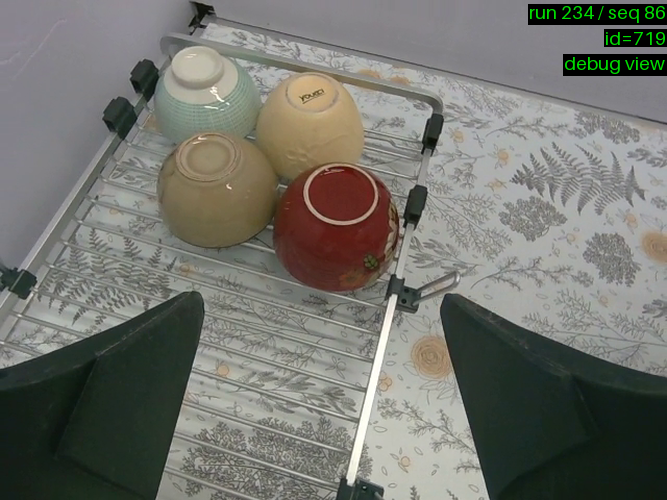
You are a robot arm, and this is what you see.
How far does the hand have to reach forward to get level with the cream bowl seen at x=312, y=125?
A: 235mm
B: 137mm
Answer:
A
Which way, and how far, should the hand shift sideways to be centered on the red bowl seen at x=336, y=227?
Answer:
Right 9mm.
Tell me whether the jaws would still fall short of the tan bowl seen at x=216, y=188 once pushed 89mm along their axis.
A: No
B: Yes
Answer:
B
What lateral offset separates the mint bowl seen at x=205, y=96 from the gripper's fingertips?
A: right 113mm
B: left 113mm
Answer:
B
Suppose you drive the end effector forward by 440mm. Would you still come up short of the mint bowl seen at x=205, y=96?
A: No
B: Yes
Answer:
A
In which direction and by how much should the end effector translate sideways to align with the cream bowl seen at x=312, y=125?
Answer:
Left 12mm.
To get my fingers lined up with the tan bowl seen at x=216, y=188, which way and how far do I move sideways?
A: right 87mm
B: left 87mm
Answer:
B
